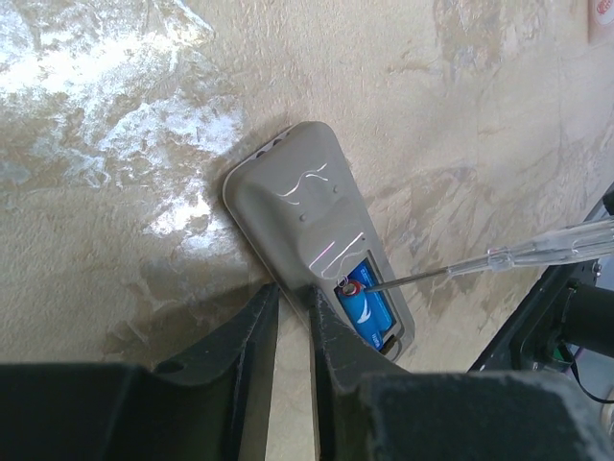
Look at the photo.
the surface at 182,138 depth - 4.8 in.
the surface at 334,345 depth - 3.4 in.
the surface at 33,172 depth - 3.9 in.
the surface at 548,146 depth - 12.5 in.
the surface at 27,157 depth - 3.8 in.
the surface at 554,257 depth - 5.1 in.
